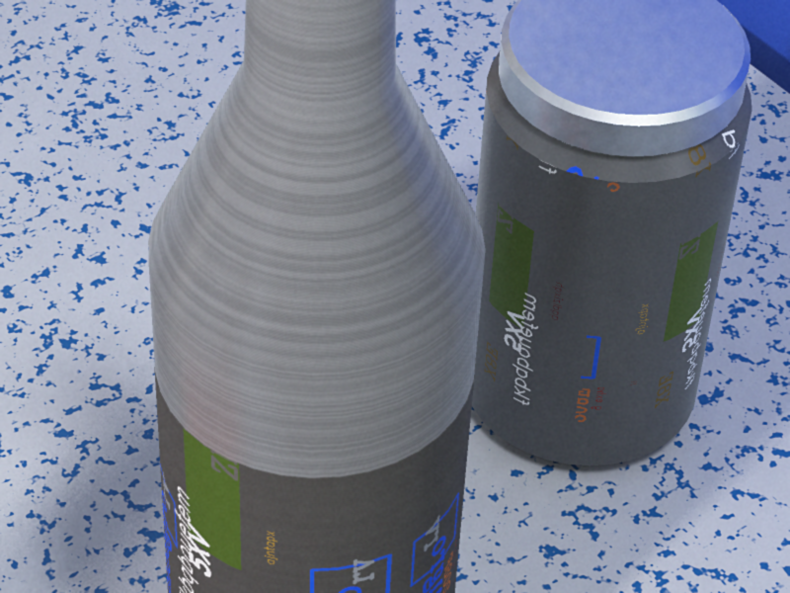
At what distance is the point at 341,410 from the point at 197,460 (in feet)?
0.149

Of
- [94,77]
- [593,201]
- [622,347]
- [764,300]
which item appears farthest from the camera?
[94,77]

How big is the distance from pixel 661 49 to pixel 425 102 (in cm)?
21.5

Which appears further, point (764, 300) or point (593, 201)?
point (764, 300)

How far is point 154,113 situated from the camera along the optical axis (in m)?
0.817

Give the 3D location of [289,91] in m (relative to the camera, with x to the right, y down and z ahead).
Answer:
(-0.021, -0.042, 0.451)

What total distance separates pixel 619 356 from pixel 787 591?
89 millimetres

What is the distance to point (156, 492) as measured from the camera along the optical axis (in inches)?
27.16

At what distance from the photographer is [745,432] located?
716 millimetres

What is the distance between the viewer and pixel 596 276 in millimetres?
637

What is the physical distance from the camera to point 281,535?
516 millimetres

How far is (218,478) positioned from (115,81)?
346 millimetres

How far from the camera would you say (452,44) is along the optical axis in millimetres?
851

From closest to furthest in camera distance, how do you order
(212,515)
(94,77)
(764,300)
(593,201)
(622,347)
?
1. (212,515)
2. (593,201)
3. (622,347)
4. (764,300)
5. (94,77)

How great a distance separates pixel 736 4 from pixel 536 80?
296 mm

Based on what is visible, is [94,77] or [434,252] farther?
[94,77]

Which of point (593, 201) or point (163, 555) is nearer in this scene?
point (593, 201)

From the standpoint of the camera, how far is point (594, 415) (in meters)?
0.679

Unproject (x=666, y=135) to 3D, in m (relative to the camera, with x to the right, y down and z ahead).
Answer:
(0.074, -0.044, 0.605)

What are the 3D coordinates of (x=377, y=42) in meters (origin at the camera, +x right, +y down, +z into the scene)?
(-0.003, -0.051, 0.448)

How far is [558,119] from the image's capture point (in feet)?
1.994

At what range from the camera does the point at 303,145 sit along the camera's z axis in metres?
0.457

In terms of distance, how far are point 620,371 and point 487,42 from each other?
0.224 metres
